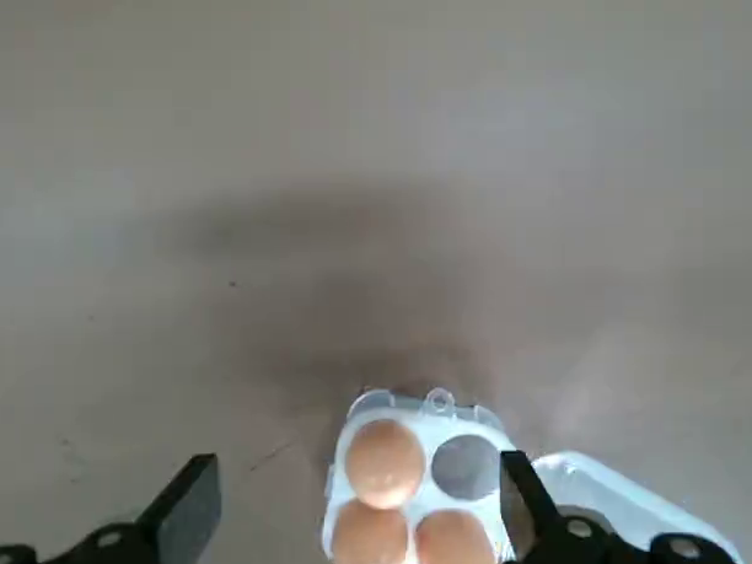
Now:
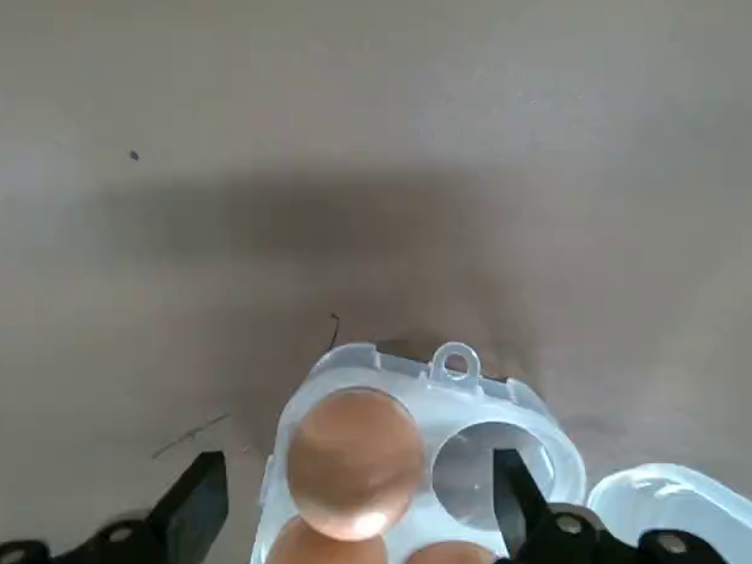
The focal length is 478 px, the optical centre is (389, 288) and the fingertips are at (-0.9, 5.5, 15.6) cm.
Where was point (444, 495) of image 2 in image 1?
[440, 482]
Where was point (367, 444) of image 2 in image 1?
[390, 453]
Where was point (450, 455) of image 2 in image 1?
[440, 457]
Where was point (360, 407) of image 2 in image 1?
[384, 431]
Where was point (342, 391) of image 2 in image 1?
[372, 422]
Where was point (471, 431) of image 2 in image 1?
[452, 441]
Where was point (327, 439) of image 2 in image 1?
[367, 452]
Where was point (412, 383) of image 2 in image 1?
[414, 415]
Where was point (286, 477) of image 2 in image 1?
[346, 475]
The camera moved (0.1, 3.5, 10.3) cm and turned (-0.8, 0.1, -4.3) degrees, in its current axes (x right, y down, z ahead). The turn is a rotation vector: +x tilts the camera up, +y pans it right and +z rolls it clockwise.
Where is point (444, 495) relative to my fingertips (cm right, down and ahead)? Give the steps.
Same point in image 1: (440, 482)
Lens distortion: small
Without the rotation = (440, 482) rotated by (0.8, -0.1, 4.3) degrees = (425, 477)
Shift in x = 425 - 444 = -19 px
Pixels from centre = 425 - 389 = 36 px
Depth = (focal length · move right - pixels from centre · move ahead) / shift = (478 · 0.1 - 36 · 10.3) / (-19) = (47.8 - 370.8) / (-19) = -323 / (-19) = 17.0 cm
Right of the camera = (x - centre x) · depth / focal length = (444 - 389) · 17.0 / 478 = 2.0 cm
Down from the camera = (y - centre y) · depth / focal length = (495 - 288) · 17.0 / 478 = 7.4 cm
From the fingertips = (right, down, depth) - fingertips = (2.0, 7.4, 17.0) - (-0.9, 5.5, 15.6) = (2.9, 1.9, 1.4) cm
Is that point where the fingertips would close? no
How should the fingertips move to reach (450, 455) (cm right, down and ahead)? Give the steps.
Same point in image 1: (440, 457)
Lens distortion: small, but the parallax is too slight for a reliable depth
Estimated depth ≈ 17.0 cm
Right of the camera = (x - centre x) · depth / focal length = (450 - 389) · 17.0 / 478 = 2.2 cm
Down from the camera = (y - centre y) · depth / focal length = (455 - 288) · 17.0 / 478 = 5.9 cm
From the fingertips = (right, down, depth) - fingertips = (2.2, 5.9, 17.0) - (-0.9, 5.5, 15.6) = (3.1, 0.4, 1.4) cm
Is that point where the fingertips would close? maybe
